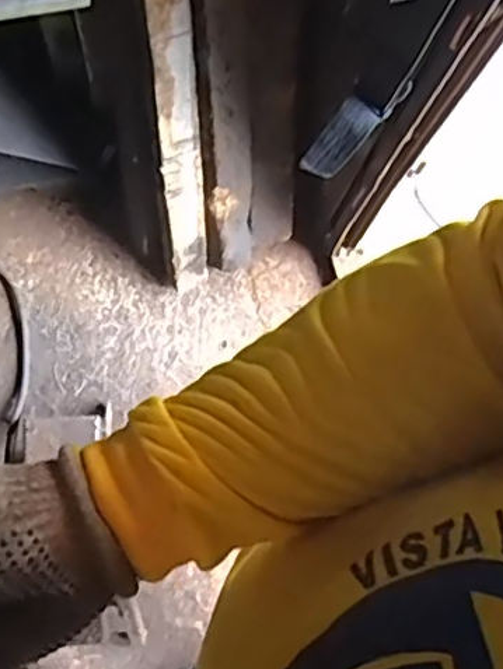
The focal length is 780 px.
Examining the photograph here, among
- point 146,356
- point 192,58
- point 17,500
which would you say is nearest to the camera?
point 17,500

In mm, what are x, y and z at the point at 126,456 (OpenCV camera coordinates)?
(-54, 53, 334)

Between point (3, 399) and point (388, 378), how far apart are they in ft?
3.53

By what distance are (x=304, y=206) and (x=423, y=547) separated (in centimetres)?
105.8

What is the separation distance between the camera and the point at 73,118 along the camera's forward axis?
1.35 m

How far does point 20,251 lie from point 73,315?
0.491 ft

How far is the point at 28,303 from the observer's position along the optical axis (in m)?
1.31

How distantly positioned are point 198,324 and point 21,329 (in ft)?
0.99

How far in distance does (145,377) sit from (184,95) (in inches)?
19.80

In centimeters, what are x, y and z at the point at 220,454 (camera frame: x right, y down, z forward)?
(-1.4, 5.1, 33.2)

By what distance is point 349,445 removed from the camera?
33.2cm

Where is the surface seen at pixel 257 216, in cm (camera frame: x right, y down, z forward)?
(0.7, -19.5, 129.7)

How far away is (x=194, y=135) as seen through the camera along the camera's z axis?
105.2 centimetres

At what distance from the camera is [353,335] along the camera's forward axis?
327 mm

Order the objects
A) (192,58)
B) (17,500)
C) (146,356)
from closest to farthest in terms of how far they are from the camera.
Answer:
(17,500) < (192,58) < (146,356)

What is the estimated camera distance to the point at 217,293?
4.420 feet

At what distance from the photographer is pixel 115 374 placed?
1.31 metres

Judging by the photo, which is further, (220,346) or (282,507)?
(220,346)

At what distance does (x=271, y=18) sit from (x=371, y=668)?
88.1 cm

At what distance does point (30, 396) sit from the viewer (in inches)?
50.40

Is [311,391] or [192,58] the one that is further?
[192,58]

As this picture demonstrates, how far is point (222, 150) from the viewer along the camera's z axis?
1111 mm

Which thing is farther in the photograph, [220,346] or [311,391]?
[220,346]
